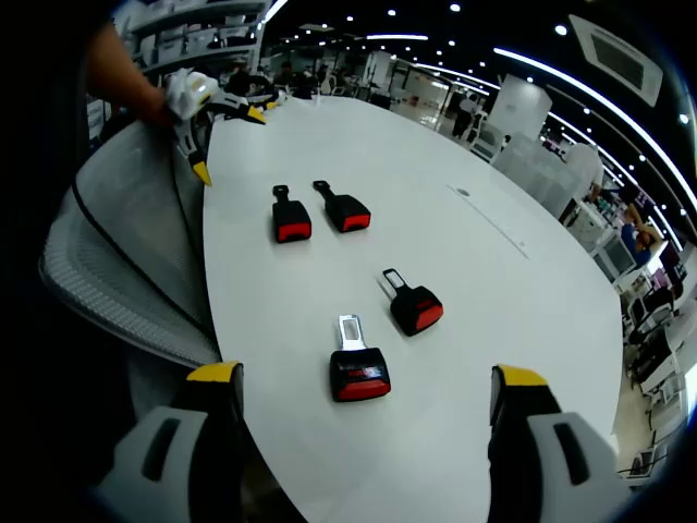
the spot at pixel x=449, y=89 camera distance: 3.738m
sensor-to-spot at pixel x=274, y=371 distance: 0.192m
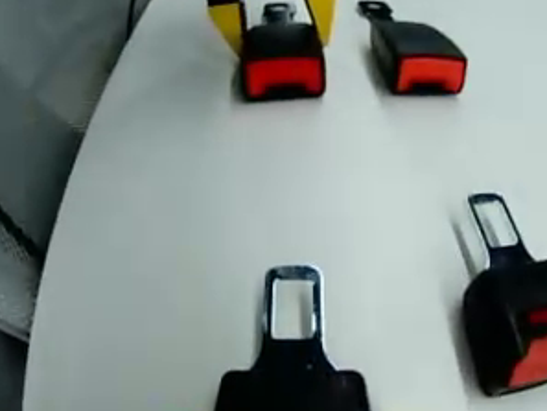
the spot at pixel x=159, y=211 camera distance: 0.188m
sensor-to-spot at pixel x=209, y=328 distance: 0.147m
